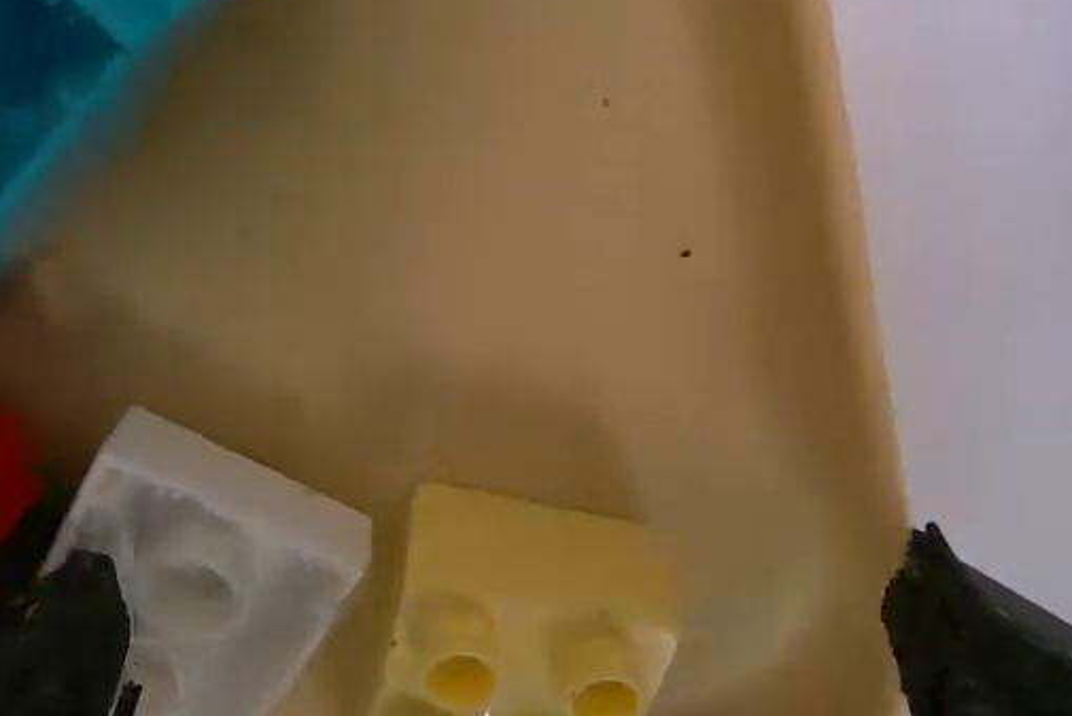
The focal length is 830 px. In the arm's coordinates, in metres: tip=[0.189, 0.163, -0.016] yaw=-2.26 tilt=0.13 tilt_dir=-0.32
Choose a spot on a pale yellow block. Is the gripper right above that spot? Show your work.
Pale yellow block: at (529, 642)
Going straight down, the gripper lands at: (495, 600)
Gap right in the image ≈ 0.004 m
Gap up in the image ≈ -0.005 m
Image right, in the arm's axes = (cos(yaw), sin(yaw)) = (cos(-2.26), sin(-2.26)) = (-0.636, -0.772)
Image up, in the arm's axes = (-sin(yaw), cos(yaw)) = (0.772, -0.636)
Move = gap right · image right + gap up · image up = 0.004 · (-0.636, -0.772) + (-0.005) · (0.772, -0.636) = (-0.006, 0.000) m
Target = tip + move = (0.189, 0.163) + (-0.006, 0.000) = (0.183, 0.163) m
Distance to move = √((-0.006)² + 0.000²) = 0.006 m
Lined up (within 0.02 m)? 0.006 < 0.02, so yes
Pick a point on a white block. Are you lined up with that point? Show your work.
White block: at (198, 598)
Going straight down, the gripper lands at: (495, 600)
Gap right in the image ≈ -0.035 m
Gap up in the image ≈ 0.000 m
Image right, in the arm's axes = (cos(yaw), sin(yaw)) = (cos(-2.26), sin(-2.26)) = (-0.636, -0.772)
Image up, in the arm's axes = (-sin(yaw), cos(yaw)) = (0.772, -0.636)
Move = gap right · image right + gap up · image up = -0.035 · (-0.636, -0.772) + 0.000 · (0.772, -0.636) = (0.022, 0.027) m
Target = tip + move = (0.189, 0.163) + (0.022, 0.027) = (0.211, 0.190) m
Distance to move = √(0.022² + 0.027²) = 0.035 m
Lined up (within 0.02 m)? 0.035 ≥ 0.02, so no
